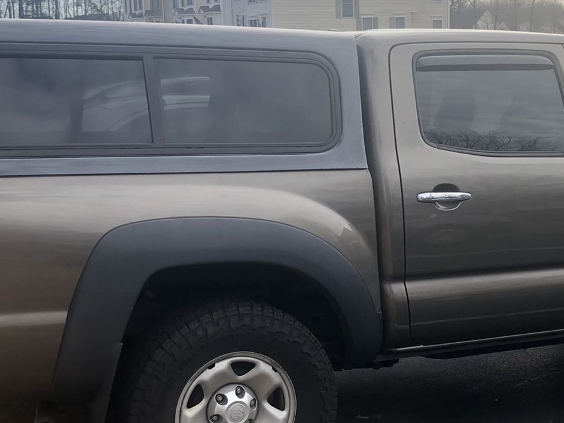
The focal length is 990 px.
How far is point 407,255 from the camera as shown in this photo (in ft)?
13.9

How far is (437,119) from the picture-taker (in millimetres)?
4403

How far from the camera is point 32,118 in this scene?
3886mm

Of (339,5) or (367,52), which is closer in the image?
(367,52)

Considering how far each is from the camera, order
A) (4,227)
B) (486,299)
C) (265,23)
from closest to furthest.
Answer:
(4,227)
(486,299)
(265,23)

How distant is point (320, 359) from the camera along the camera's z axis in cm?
411

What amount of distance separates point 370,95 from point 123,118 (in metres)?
1.07

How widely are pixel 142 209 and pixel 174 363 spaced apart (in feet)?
2.00

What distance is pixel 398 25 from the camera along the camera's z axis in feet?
197

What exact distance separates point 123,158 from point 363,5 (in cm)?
5682

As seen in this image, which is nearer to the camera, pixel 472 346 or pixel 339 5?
pixel 472 346

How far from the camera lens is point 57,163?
3.83m

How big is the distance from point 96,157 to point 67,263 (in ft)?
1.39

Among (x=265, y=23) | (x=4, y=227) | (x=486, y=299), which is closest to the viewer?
(x=4, y=227)

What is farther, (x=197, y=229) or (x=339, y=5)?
(x=339, y=5)

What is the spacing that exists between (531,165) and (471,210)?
40 centimetres

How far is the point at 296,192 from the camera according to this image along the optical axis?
4.06 m

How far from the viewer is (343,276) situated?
4078mm

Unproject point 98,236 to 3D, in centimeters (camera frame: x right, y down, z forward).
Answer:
(-67, 10, 379)

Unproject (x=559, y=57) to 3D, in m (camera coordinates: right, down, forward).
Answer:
(1.34, -0.75, 4.69)

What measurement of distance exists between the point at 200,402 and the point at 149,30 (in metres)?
1.51

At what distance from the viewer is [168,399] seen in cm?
392

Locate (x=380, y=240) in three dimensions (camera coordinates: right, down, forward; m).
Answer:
(0.42, 0.12, 4.21)
